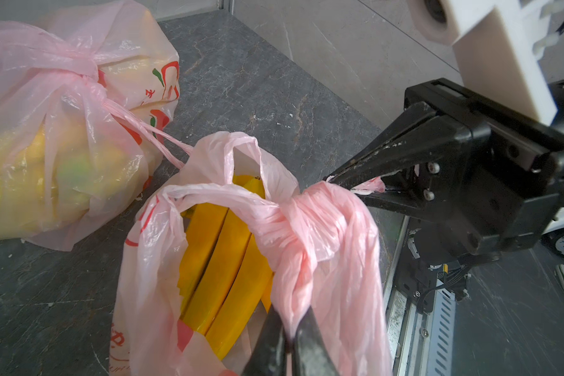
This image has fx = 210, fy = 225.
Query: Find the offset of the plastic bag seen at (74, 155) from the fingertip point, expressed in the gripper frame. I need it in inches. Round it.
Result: 8 to the left, 1 up and 5 forward
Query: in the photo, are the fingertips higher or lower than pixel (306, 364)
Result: higher
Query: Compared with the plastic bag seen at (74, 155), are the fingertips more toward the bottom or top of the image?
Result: bottom
